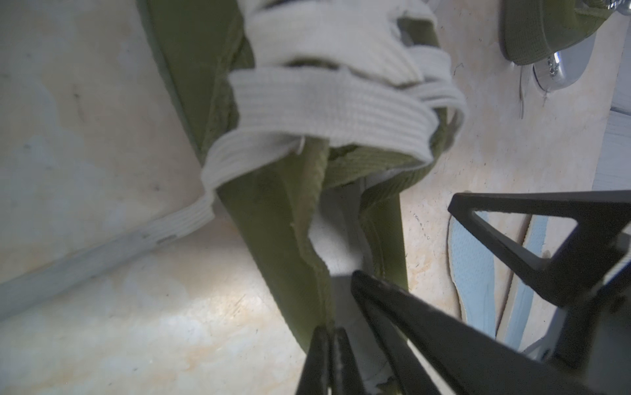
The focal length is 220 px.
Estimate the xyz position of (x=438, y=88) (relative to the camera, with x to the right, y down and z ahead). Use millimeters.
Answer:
(35, -34, 67)

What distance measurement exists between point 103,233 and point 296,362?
0.133 meters

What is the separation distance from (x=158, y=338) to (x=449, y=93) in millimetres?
162

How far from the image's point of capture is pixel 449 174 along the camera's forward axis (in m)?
0.219

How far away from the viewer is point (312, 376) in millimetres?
65

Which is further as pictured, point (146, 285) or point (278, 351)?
point (278, 351)

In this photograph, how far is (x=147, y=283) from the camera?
0.107 metres

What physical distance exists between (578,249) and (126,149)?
21.4 centimetres

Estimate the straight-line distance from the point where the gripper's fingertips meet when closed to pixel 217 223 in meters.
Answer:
0.075

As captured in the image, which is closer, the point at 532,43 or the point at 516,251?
the point at 516,251

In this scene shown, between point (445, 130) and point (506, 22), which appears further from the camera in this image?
point (506, 22)

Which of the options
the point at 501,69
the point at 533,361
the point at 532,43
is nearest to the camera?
the point at 533,361

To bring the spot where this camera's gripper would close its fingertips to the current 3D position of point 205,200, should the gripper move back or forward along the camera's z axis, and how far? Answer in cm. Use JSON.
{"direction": "forward", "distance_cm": 1.9}

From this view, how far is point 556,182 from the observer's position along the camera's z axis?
1.214 feet

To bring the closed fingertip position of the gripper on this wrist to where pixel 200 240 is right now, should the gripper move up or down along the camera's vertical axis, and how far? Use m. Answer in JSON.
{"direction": "up", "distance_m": 0.035}

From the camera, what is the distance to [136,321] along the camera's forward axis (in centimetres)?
10.7

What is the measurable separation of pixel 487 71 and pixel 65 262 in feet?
1.135

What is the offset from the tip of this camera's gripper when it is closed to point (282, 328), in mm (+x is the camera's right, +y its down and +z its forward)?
(-27, 24, 51)

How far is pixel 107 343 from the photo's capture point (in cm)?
10.2

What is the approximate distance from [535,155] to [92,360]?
48.3cm

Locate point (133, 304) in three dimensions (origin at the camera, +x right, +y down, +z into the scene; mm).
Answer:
(-90, 43, 105)

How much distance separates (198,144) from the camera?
108mm

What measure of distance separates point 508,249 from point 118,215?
0.681ft

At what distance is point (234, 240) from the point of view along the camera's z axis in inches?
4.90

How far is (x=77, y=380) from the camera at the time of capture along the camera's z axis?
98mm

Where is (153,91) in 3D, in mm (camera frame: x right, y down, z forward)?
(-76, -49, 99)

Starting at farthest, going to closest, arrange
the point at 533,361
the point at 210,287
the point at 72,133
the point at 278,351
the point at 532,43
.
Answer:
the point at 532,43 > the point at 278,351 > the point at 210,287 > the point at 72,133 > the point at 533,361
